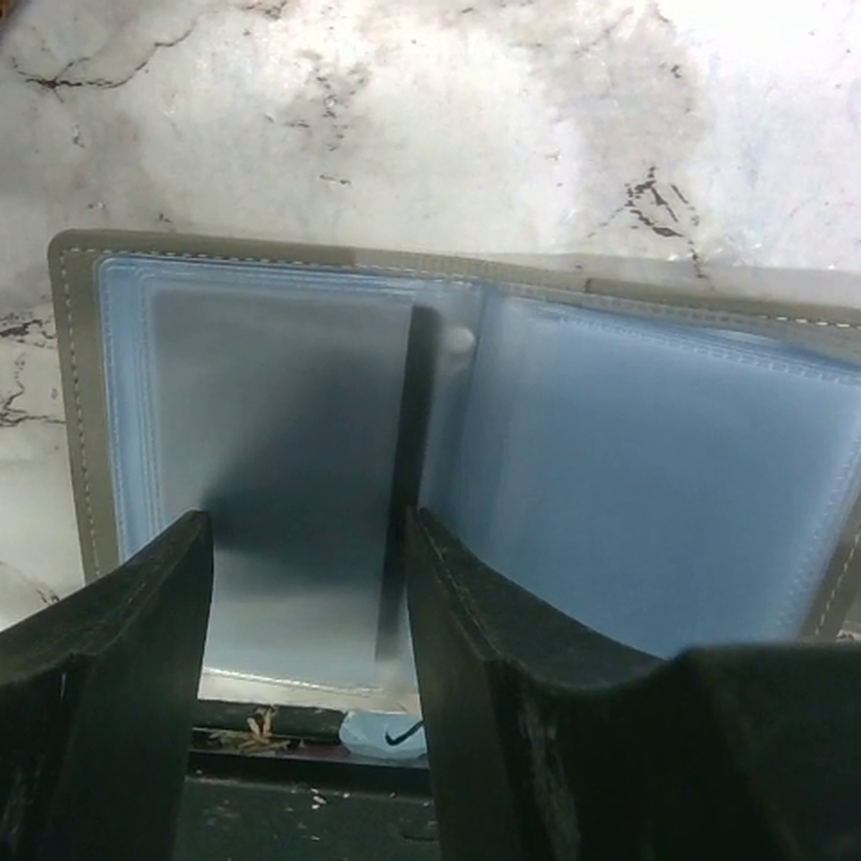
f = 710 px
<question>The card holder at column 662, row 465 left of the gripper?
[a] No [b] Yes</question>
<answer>a</answer>
